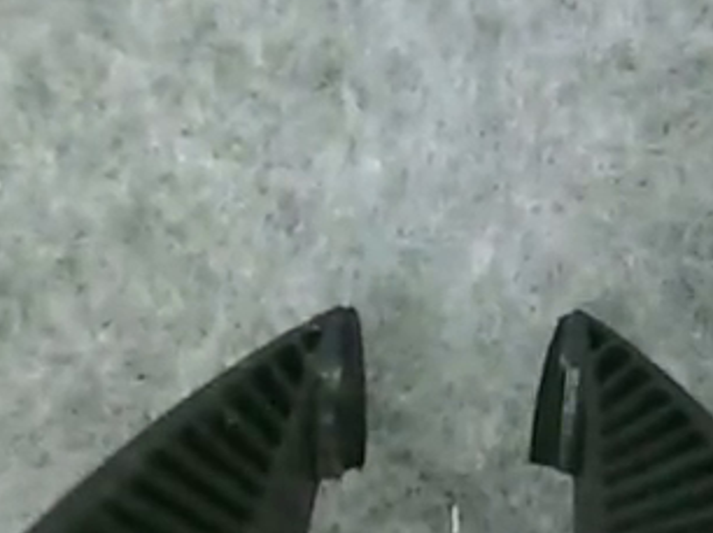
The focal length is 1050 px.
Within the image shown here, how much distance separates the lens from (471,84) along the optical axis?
0.437 ft

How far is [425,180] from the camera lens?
0.438 feet

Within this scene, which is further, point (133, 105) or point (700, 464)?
point (133, 105)

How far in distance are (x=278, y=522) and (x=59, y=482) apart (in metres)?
0.038

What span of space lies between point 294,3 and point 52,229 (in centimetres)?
4.0

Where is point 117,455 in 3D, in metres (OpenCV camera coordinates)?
(-0.022, 0.018, 0.104)

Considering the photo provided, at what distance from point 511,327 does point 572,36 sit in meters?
0.039

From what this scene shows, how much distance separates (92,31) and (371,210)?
0.131 feet

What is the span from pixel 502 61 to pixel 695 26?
0.090 ft

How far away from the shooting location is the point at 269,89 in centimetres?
13.0

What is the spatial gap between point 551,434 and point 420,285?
2.6cm

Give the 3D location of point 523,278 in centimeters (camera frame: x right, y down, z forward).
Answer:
(2.2, 0.2, 13.6)

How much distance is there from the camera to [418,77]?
0.132m

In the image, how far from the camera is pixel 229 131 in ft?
0.426

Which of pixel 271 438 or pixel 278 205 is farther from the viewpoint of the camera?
pixel 278 205

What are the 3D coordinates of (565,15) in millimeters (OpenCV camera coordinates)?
(27, -33, 134)

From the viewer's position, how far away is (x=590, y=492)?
101 mm

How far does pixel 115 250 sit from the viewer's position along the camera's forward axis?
0.130m

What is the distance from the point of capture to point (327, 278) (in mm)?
133

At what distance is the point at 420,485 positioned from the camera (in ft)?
0.449

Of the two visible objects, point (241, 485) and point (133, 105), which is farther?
point (133, 105)
